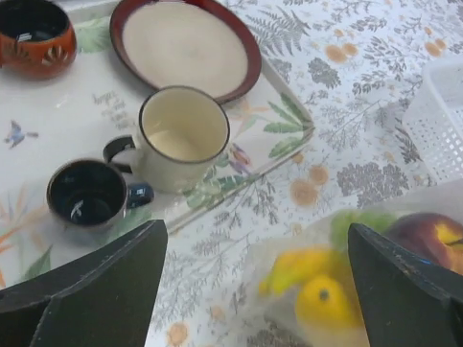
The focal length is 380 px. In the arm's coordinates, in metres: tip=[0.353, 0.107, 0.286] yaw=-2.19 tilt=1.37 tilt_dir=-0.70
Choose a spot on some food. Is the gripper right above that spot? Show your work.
Food: pixel (433, 244)
Spot straight below the gripper: (161, 318)
Error right in the image ≈ 0.155 m
Error up in the image ≈ 0.032 m
Image right, in the arm's axes = (cos(yaw), sin(yaw)) = (cos(-2.19), sin(-2.19)) = (-0.580, -0.814)
Image up, in the arm's axes = (-sin(yaw), cos(yaw)) = (0.814, -0.580)
Move = error right × image right + error up × image up = 0.155 × (-0.580, -0.814) + 0.032 × (0.814, -0.580) = (-0.064, -0.145) m
Target = tip + move = (0.353, 0.107) + (-0.064, -0.145) = (0.289, -0.038) m
Distance to move = √((-0.064)² + (-0.145)²) = 0.158 m
Lined up (within 0.02 m)? 0.158 ≥ 0.02, so no
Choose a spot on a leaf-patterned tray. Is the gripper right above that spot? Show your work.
Leaf-patterned tray: pixel (22, 127)
Spot straight below the gripper: (161, 318)
Error right in the image ≈ -0.170 m
Error up in the image ≈ 0.183 m
Image right, in the arm's axes = (cos(yaw), sin(yaw)) = (cos(-2.19), sin(-2.19)) = (-0.580, -0.814)
Image up, in the arm's axes = (-sin(yaw), cos(yaw)) = (0.814, -0.580)
Move = error right × image right + error up × image up = -0.170 × (-0.580, -0.814) + 0.183 × (0.814, -0.580) = (0.248, 0.032) m
Target = tip + move = (0.353, 0.107) + (0.248, 0.032) = (0.601, 0.139) m
Distance to move = √(0.248² + 0.032²) = 0.250 m
Lined up (within 0.02 m)? 0.250 ≥ 0.02, so no
